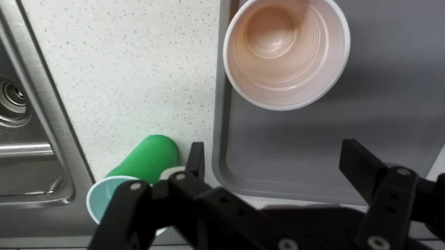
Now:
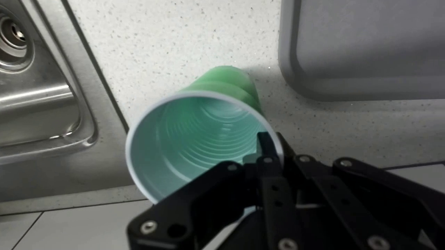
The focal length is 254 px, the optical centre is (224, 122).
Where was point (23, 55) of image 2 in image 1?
[21, 111]
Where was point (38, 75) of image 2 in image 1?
[31, 131]
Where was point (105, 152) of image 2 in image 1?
[79, 209]
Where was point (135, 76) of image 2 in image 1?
[109, 161]
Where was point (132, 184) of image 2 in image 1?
hidden
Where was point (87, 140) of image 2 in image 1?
[66, 199]
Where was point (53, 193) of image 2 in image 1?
[30, 235]
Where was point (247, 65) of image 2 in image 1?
hidden
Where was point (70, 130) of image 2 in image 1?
[53, 189]
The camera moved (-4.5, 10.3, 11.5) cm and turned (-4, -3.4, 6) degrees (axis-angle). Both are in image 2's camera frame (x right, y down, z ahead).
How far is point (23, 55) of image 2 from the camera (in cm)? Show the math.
Same point in image 1: (21, 111)
Lens distortion: small
With the camera's turn undone = (21, 111) rotated by (4, 3.4, -6) degrees = (43, 114)
Parallax in y = 114 - 55 = 59 px
Pixels from centre = 114 - 122 = -8 px
Depth = (focal length · move down - pixels from centre · move ahead) / parallax = (254 · 10.3 - (-8) · 11.5) / 59 = (2616.2 - (-92)) / 59 = 2708.2 / 59 = 45.9 cm
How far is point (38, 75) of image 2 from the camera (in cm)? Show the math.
Same point in image 1: (31, 131)
Lens distortion: small
With the camera's turn undone = (31, 131) rotated by (4, 3.4, -6) degrees = (55, 132)
Parallax in y = 132 - 75 = 57 px
Pixels from centre = 132 - 122 = 10 px
Depth = (focal length · move down - pixels from centre · move ahead) / parallax = (254 · 10.3 - 10 · 11.5) / 57 = (2616.2 - 115) / 57 = 2501.2 / 57 = 43.9 cm
